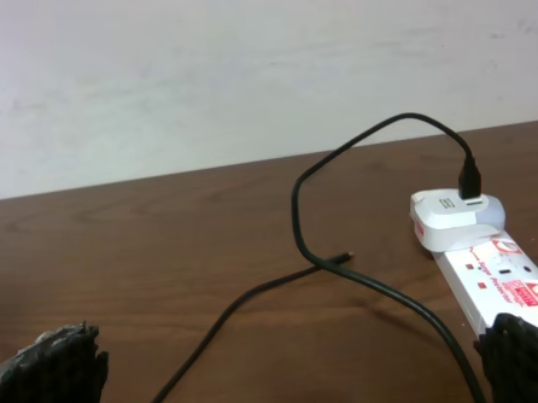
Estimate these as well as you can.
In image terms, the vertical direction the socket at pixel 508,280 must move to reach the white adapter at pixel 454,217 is up.
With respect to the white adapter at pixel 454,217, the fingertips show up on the left side of the frame.
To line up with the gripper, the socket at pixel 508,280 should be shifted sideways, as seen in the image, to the left.
